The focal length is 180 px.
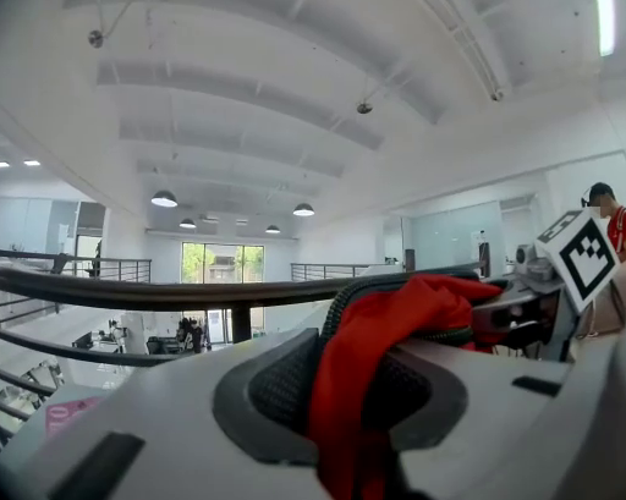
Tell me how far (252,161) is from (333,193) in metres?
2.53

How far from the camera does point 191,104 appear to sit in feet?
8.15

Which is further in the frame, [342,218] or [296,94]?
[342,218]

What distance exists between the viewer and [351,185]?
476.3 centimetres

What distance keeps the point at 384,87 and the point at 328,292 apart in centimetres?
301.0

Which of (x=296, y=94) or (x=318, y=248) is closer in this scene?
(x=296, y=94)

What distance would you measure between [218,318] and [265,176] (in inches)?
247.34

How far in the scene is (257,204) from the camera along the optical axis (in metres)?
6.61

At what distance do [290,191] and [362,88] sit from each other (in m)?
3.89

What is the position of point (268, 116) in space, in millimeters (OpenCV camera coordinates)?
(-919, -2530, 3007)

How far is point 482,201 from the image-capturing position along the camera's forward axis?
331.0 centimetres

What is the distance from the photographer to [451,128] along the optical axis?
227.1 cm

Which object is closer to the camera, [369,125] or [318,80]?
[318,80]

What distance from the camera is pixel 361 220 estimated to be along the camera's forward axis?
4.83 m

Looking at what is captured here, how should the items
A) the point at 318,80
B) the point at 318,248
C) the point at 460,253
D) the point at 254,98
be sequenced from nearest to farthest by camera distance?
1. the point at 318,80
2. the point at 254,98
3. the point at 460,253
4. the point at 318,248

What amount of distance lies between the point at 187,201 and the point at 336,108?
5.87 meters

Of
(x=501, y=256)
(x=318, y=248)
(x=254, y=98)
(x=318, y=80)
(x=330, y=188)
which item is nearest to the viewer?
(x=318, y=80)

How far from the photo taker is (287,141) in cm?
378.3

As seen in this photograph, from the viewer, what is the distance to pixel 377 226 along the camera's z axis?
4.63 m

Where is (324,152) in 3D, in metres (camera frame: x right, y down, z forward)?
(0.253, -2.428, 4.188)

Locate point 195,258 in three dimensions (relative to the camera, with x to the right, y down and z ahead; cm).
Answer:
(-478.3, 40.8, 696.0)

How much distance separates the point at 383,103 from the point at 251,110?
7.887ft

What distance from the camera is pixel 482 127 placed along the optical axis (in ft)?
5.98
